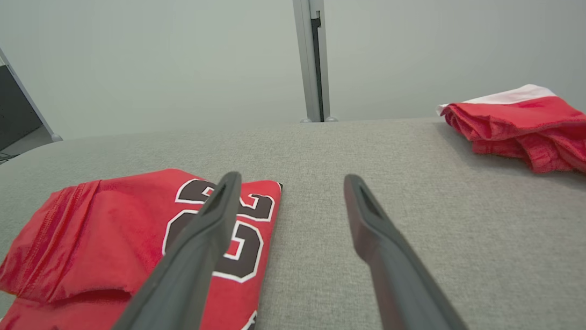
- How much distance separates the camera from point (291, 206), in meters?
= 0.250
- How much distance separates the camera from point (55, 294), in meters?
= 0.180
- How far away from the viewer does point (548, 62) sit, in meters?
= 0.550
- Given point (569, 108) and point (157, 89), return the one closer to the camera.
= point (569, 108)
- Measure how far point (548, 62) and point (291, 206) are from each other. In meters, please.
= 0.694
